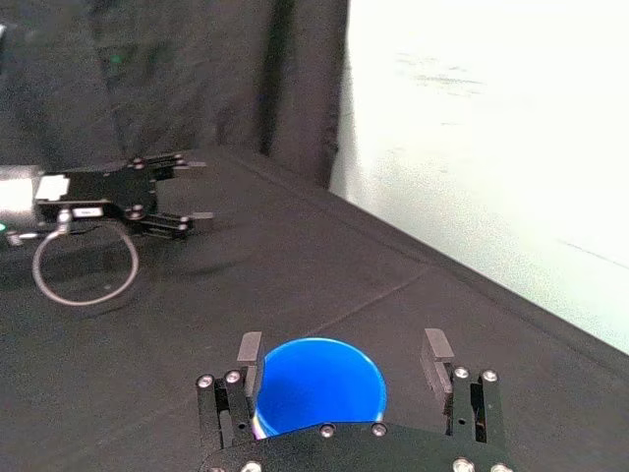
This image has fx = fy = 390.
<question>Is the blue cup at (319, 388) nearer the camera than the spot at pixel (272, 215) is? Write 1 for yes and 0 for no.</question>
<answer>1</answer>
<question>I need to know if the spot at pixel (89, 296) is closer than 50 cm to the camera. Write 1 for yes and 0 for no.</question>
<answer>1</answer>
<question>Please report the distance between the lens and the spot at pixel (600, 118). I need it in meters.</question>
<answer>Its depth is about 0.534 m.</answer>
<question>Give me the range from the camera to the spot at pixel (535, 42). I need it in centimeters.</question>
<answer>Close to 57.7 cm.</answer>
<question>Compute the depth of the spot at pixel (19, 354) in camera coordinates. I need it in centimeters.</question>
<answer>It's 33.0 cm away.</answer>
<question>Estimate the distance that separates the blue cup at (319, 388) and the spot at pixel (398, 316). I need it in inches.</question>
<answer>About 7.5 in, straight-line.</answer>
